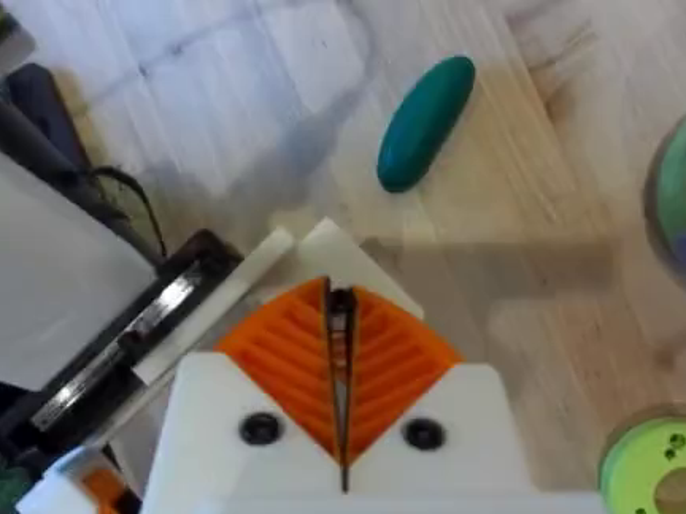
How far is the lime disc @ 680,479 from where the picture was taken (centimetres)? 35.9
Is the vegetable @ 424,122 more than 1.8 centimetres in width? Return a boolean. true
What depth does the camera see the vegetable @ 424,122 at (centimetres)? 34.1
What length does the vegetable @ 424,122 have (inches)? 3.5
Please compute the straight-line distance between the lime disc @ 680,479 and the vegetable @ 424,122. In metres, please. 0.271
